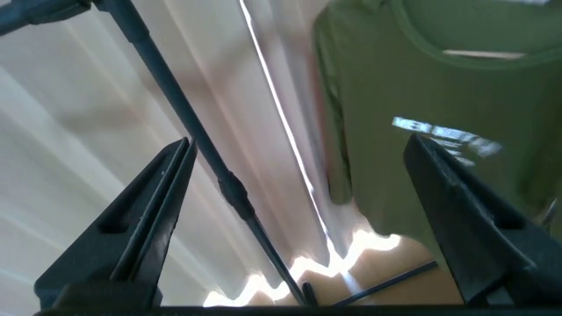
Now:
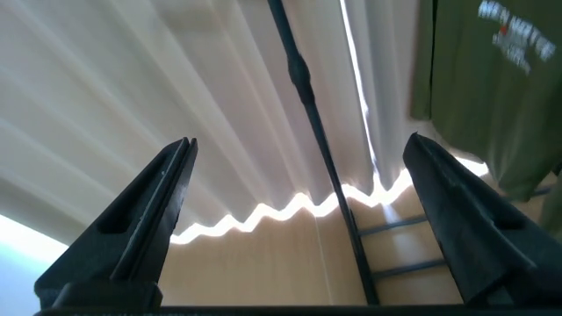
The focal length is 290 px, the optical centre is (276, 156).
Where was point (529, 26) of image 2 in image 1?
[458, 132]
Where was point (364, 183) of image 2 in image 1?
[320, 254]
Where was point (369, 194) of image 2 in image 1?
[326, 265]
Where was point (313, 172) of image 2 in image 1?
[265, 252]
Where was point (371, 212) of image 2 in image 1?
[331, 283]
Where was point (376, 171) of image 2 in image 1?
[329, 241]
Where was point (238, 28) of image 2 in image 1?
[162, 126]
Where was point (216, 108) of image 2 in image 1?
hidden
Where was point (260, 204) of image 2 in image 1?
[210, 290]
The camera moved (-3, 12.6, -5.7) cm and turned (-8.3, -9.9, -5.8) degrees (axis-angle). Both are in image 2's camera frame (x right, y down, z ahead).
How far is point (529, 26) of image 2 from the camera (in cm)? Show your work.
Same point in image 1: (458, 132)
Lens distortion: small
With the camera's turn undone = (458, 132) rotated by (8.3, 9.9, 5.8) degrees = (546, 107)
Shift in y = 107 - 26 = 81 px
Pixels from centre = 107 - 156 = -49 px
Depth = (focal length · move down - pixels from centre · move ahead) / shift = (290 · 12.6 - (-49) · (-5.7)) / 81 = (3654 - 279.3) / 81 = 3374.7 / 81 = 41.7 cm
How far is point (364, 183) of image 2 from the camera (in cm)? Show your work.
Same point in image 1: (320, 254)
Lens distortion: small
With the camera's turn undone = (320, 254) rotated by (8.3, 9.9, 5.8) degrees = (362, 218)
Shift in y = 218 - 183 = 35 px
Pixels from centre = 218 - 156 = 62 px
Depth = (focal length · move down - pixels from centre · move ahead) / shift = (290 · 12.6 - 62 · (-5.7)) / 35 = (3654 - (-353.4)) / 35 = 4007.4 / 35 = 114.5 cm
